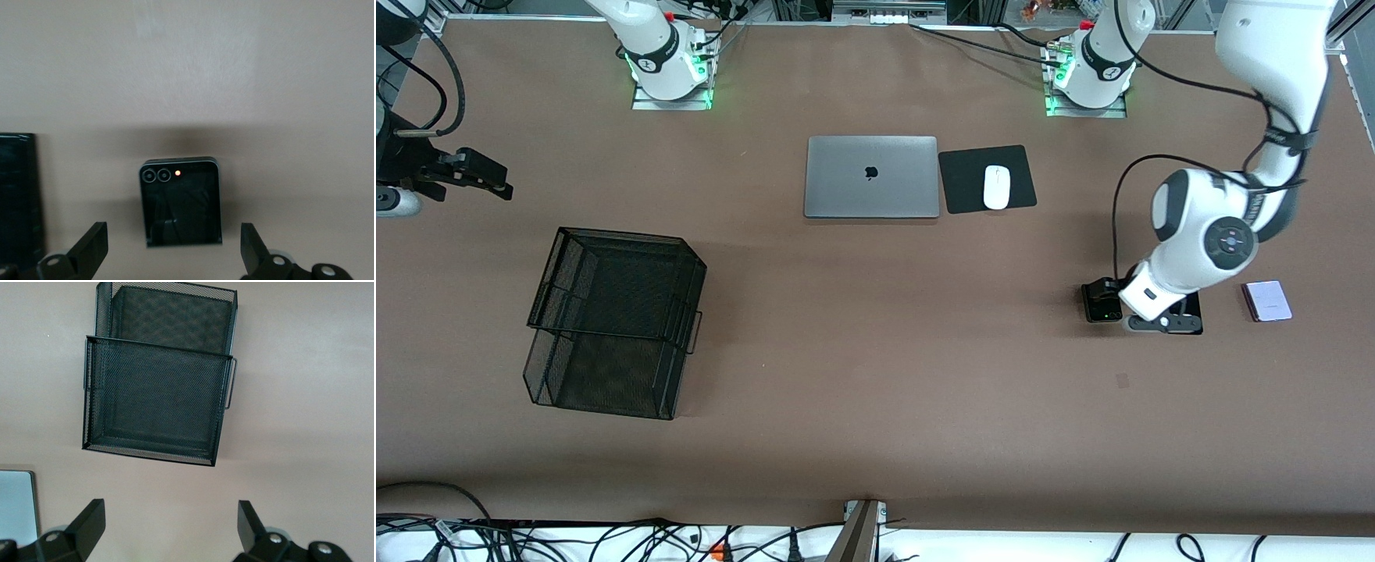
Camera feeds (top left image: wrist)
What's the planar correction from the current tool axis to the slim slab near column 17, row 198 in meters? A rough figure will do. In its own frame, the gripper should go toward the slim slab near column 17, row 198 by 0.15 m to the left and 0.01 m up.
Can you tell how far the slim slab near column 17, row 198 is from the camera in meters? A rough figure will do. From the look of it, the slim slab near column 17, row 198 is 0.21 m from the camera.
